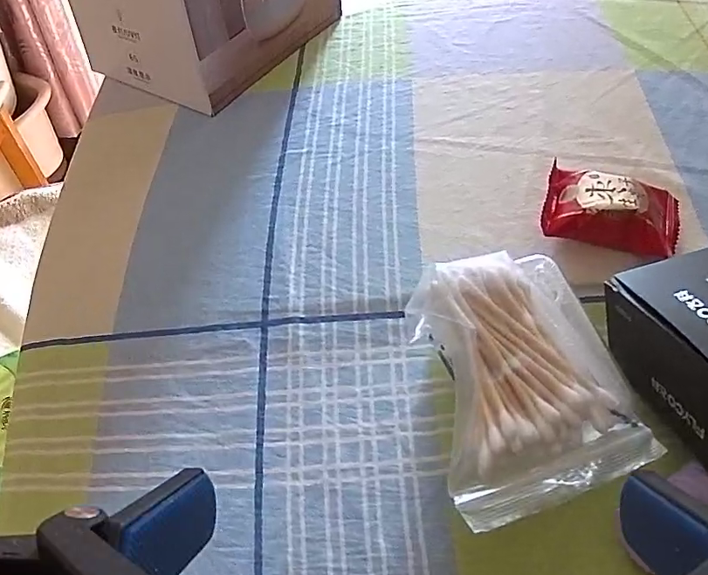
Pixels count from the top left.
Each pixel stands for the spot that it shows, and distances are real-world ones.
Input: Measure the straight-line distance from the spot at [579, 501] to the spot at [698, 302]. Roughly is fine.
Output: The distance of the spot at [579, 501] from the spot at [698, 302] is about 9 cm.
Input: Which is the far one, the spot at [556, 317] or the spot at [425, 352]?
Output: Out of the spot at [556, 317] and the spot at [425, 352], the one further from the camera is the spot at [425, 352].
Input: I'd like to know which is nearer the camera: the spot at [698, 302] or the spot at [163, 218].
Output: The spot at [698, 302] and the spot at [163, 218] differ in depth, and the closer of them is the spot at [698, 302].
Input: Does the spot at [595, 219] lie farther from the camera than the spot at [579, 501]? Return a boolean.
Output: True
